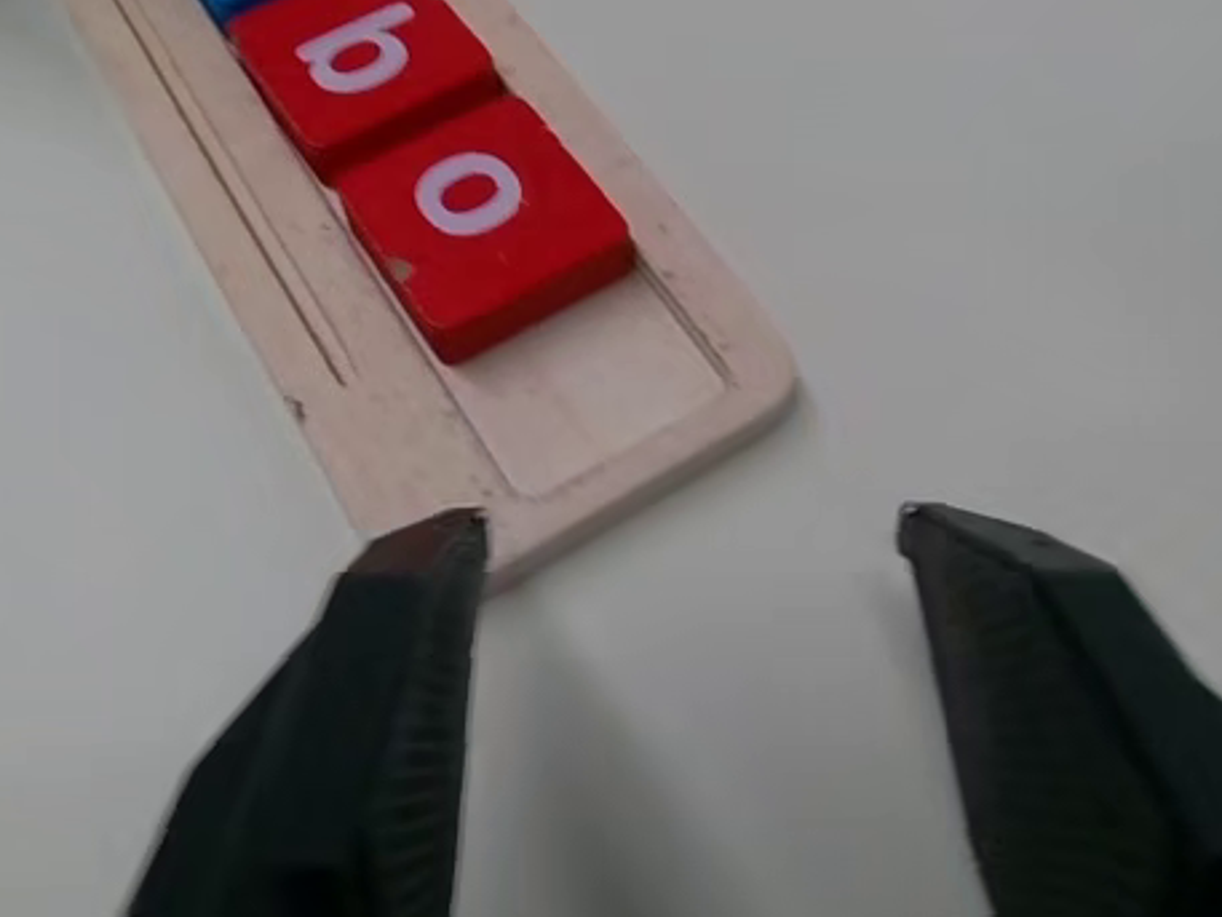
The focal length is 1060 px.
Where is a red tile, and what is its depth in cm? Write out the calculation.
Location: (482, 223)
Edges: (382, 277), (581, 172)
Size in the image = √((581 - 382)² + (277 - 172)²) = 225 px
Real size ≈ 3.0 cm
Distance from the camera = focal length · real size / size in the image = 1060 · 3.0 / 225 = 14.1 cm
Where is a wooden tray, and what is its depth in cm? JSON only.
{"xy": [560, 429], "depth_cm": 13.1}
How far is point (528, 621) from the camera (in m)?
0.125
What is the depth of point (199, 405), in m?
0.137
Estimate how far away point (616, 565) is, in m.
0.128
